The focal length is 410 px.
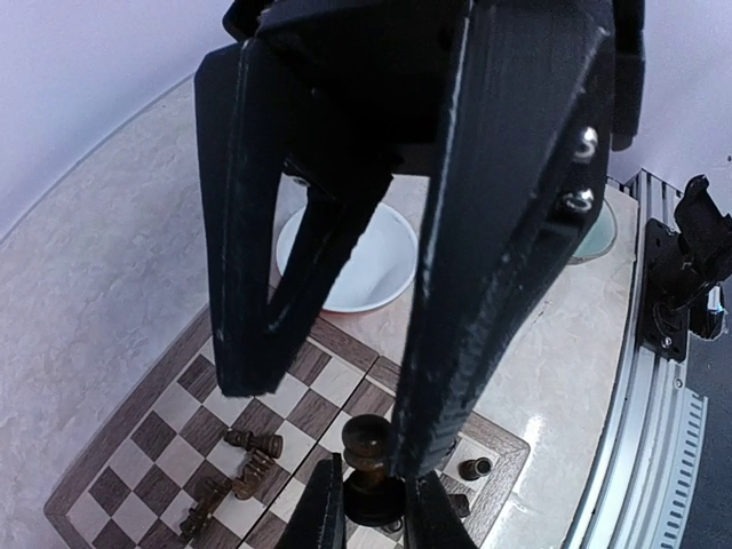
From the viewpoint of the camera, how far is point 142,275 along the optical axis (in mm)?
369

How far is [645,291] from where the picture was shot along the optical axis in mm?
382

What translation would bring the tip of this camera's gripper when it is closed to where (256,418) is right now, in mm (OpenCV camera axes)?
(-84, 56, 187)

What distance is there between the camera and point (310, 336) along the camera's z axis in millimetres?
319

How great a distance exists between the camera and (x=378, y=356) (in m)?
0.315

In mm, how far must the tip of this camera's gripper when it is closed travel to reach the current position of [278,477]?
199

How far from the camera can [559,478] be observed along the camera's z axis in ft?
0.937

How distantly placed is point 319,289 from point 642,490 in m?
0.369

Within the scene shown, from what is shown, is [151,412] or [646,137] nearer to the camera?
[151,412]

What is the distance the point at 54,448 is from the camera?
265 mm

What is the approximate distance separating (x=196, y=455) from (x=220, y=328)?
241mm

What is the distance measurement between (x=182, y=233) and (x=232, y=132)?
0.369 metres

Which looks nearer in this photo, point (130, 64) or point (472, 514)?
point (472, 514)

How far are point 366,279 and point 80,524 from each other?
32.8 centimetres

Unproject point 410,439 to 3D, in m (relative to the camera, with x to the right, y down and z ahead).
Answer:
(0.007, 0.026, 0.060)

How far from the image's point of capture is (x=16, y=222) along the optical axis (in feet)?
1.351

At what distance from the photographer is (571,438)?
30.5 centimetres

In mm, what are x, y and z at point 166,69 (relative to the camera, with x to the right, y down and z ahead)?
(-335, -343, 556)

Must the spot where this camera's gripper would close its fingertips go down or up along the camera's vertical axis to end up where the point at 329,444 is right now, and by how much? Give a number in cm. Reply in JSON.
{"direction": "down", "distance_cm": 7.1}

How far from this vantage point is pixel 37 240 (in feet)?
1.259

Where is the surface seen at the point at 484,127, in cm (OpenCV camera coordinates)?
(1.5, -1.9, 4.8)

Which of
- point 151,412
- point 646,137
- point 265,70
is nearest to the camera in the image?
point 265,70

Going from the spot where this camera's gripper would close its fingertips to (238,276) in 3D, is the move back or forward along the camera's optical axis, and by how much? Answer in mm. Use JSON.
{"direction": "back", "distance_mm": 19}

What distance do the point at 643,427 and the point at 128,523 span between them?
45.3cm

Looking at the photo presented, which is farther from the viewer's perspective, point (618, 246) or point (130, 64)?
point (130, 64)

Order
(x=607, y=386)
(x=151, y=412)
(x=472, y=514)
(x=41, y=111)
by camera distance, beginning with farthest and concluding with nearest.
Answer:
1. (x=41, y=111)
2. (x=607, y=386)
3. (x=151, y=412)
4. (x=472, y=514)

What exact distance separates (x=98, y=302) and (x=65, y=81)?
0.329m
